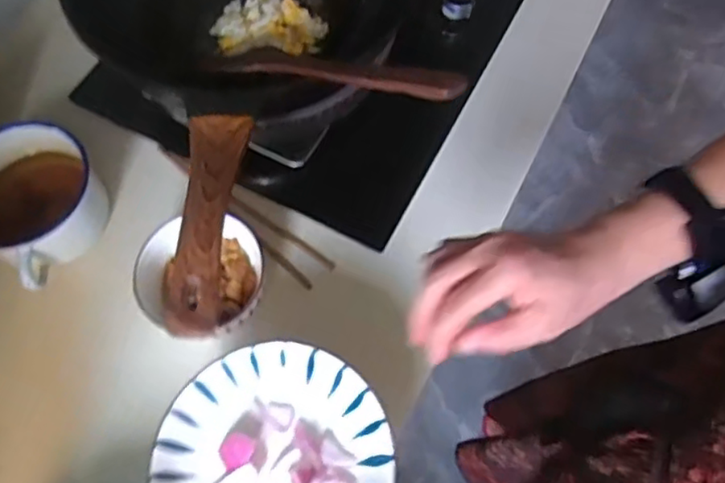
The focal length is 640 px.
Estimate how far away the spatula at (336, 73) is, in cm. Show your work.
Edges: (219, 57), (466, 89)
Actual span: about 20.2 cm
Span in pixels = sqrt((466 - 219)^2 + (89 - 57)^2) = 249 px
Distance = focal length * actual span / span in pixels = 640 * 20.2 / 249 = 51.9 cm
